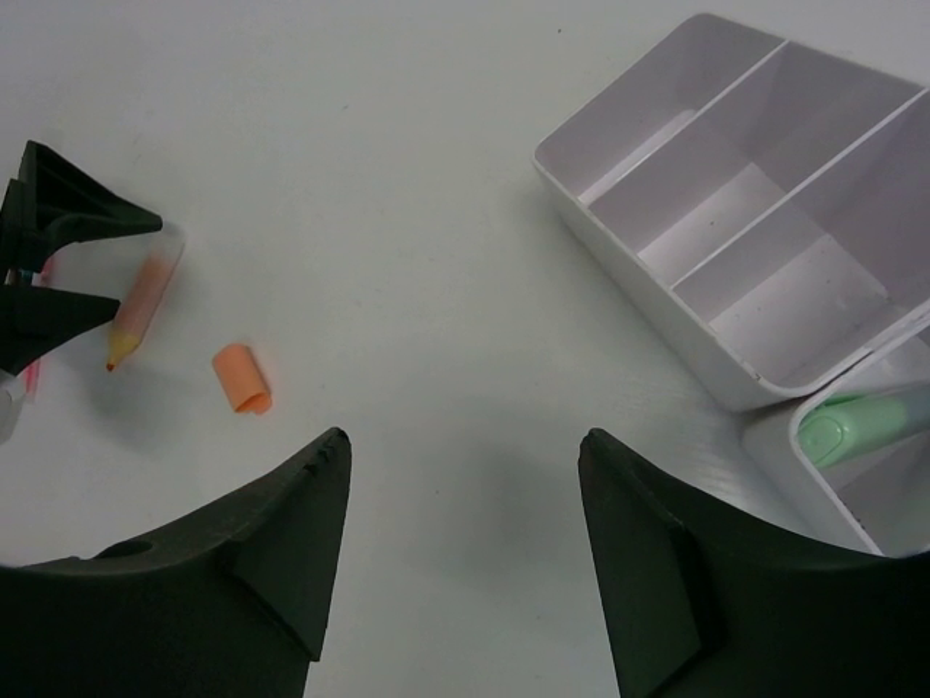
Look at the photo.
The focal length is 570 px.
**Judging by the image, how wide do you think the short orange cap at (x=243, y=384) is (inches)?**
About 0.9 inches

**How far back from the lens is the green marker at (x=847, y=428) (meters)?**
About 0.168 meters

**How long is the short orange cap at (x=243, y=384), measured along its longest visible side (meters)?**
About 0.046 meters

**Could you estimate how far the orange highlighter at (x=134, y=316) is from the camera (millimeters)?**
About 396 millimeters

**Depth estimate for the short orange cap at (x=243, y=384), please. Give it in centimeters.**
About 34.3 centimeters

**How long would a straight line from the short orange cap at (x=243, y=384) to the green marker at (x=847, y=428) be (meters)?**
About 0.305 meters

